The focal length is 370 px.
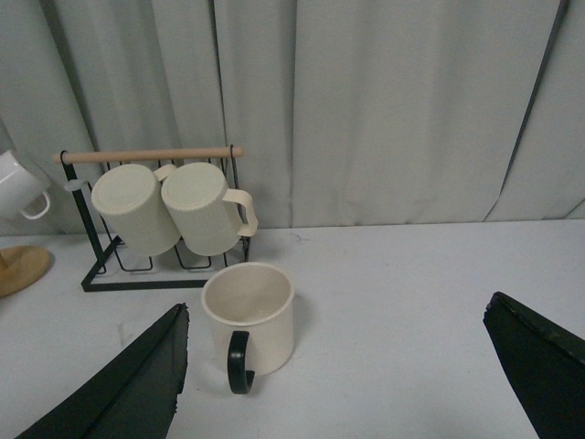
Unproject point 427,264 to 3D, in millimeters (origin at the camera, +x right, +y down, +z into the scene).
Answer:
(201, 61, 544)

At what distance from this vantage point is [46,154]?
537 mm

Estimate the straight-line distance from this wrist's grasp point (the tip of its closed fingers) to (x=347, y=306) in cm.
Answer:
38.7

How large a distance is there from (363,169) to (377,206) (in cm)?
7.9

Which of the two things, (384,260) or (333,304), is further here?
(384,260)

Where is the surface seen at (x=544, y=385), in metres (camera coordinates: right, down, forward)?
(0.055, 0.035, 0.079)

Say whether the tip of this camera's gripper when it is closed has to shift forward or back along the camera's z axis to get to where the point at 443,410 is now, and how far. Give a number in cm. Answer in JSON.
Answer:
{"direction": "forward", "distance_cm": 24.5}

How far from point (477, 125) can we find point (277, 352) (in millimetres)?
424

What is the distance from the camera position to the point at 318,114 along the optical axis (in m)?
0.511

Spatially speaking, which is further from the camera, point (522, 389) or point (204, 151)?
point (204, 151)

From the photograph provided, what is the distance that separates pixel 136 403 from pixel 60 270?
585 mm

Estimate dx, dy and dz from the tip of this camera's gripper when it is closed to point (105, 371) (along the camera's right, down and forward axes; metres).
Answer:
(-0.046, 0.007, -0.027)

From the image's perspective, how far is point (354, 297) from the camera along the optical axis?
48.8 centimetres

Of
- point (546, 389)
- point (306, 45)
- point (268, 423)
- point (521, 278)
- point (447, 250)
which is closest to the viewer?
point (546, 389)

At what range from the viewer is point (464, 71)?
1.588 feet

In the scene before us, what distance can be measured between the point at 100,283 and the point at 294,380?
32.5 cm

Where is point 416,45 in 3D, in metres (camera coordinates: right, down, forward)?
(0.159, -0.230, 0.465)

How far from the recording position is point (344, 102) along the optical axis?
0.502 metres

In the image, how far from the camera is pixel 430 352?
0.405 m

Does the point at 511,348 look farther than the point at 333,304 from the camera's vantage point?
No

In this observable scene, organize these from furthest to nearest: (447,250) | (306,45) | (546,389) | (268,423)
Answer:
1. (447,250)
2. (306,45)
3. (268,423)
4. (546,389)

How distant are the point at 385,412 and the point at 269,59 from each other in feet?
1.407

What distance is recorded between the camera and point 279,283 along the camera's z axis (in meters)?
0.405

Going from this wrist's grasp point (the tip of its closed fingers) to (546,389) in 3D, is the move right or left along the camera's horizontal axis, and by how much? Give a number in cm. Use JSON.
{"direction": "right", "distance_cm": 4.7}

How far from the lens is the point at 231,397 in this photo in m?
0.365

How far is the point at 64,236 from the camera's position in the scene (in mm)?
642

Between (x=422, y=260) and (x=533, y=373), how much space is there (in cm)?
49.3
